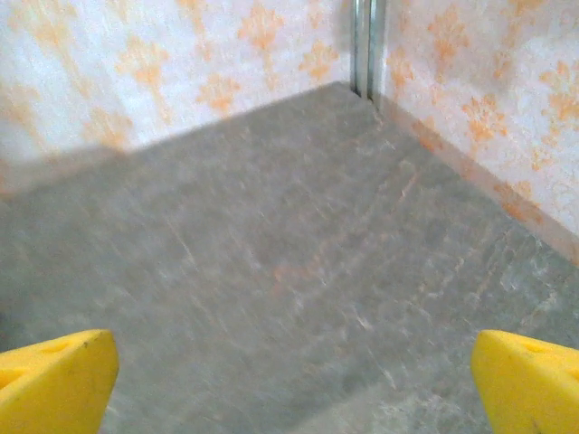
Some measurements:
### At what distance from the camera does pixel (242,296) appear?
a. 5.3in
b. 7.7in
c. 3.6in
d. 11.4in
d

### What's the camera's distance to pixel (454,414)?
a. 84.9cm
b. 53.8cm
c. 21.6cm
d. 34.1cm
c

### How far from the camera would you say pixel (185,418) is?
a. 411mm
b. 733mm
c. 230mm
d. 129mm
c

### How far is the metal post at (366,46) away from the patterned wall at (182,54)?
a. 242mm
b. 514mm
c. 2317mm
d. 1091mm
a

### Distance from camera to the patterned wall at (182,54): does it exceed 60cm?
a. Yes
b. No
b

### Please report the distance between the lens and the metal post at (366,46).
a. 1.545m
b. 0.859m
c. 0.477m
c

